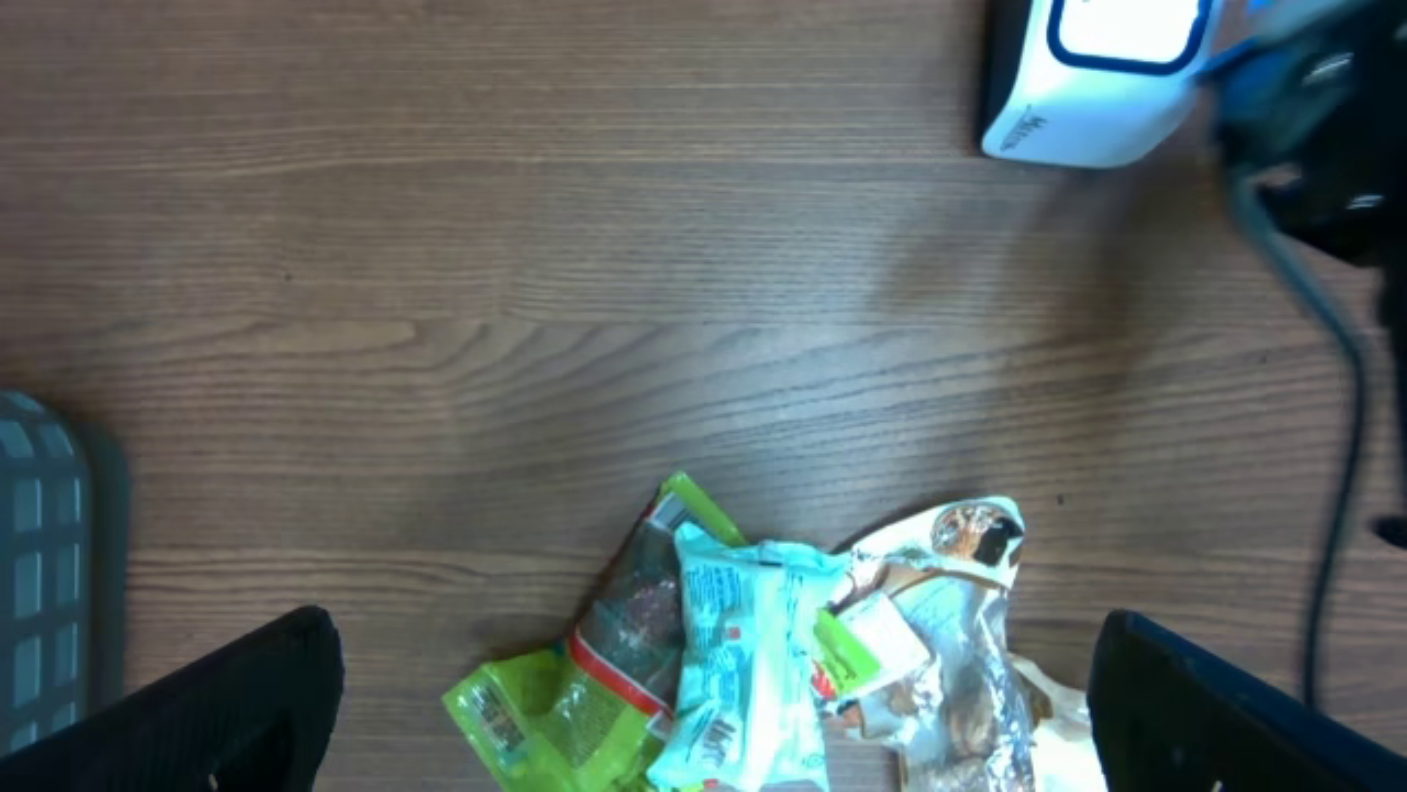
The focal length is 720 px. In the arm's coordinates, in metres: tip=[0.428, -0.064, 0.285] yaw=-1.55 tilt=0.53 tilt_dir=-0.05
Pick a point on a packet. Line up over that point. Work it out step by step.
Packet: pixel (559, 711)
Spot straight below the gripper: (681, 500)
Gap right in the image ≈ -0.057 m
Gap up in the image ≈ -0.097 m
Image right, in the arm's axes = (cos(yaw), sin(yaw)) = (cos(-1.55), sin(-1.55)) = (0.021, -1.000)
Image up, in the arm's axes = (-sin(yaw), cos(yaw)) = (1.000, 0.021)
Move = gap right × image right + gap up × image up = -0.057 × (0.021, -1.000) + (-0.097) × (1.000, 0.021) = (-0.098, 0.055) m
New position = tip + move = (0.428, -0.064) + (-0.098, 0.055) = (0.330, -0.009) m
Length of the move = √((-0.098)² + 0.055²) = 0.112 m
Lined up to begin with (within 0.02 m)? 0.112 ≥ 0.02, so no
